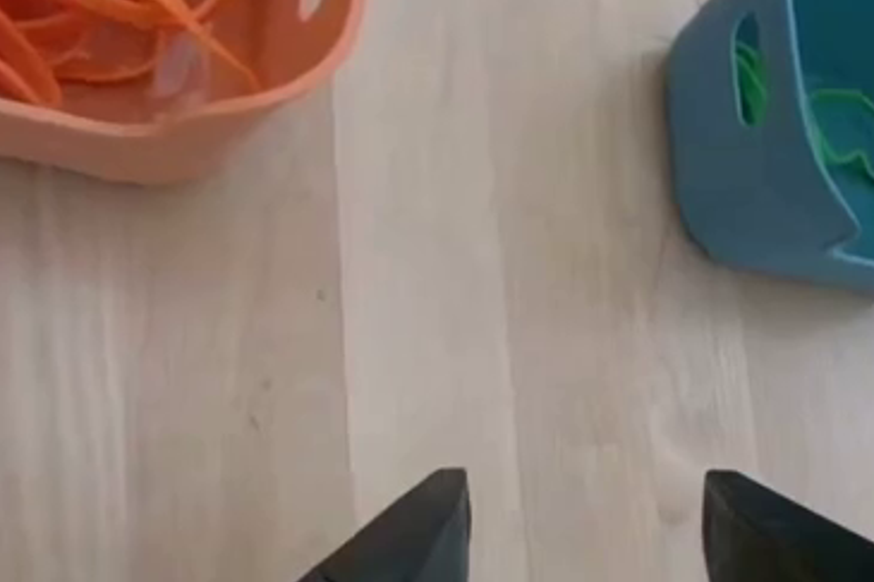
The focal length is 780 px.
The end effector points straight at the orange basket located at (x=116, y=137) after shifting 8 centimetres to the left and 5 centimetres up.
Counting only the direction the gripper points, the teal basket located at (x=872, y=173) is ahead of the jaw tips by 22 centimetres.
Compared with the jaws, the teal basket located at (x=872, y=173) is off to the right.
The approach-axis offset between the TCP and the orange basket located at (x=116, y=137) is 4 centimetres.
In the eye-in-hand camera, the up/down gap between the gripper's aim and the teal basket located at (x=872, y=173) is 2 centimetres up.
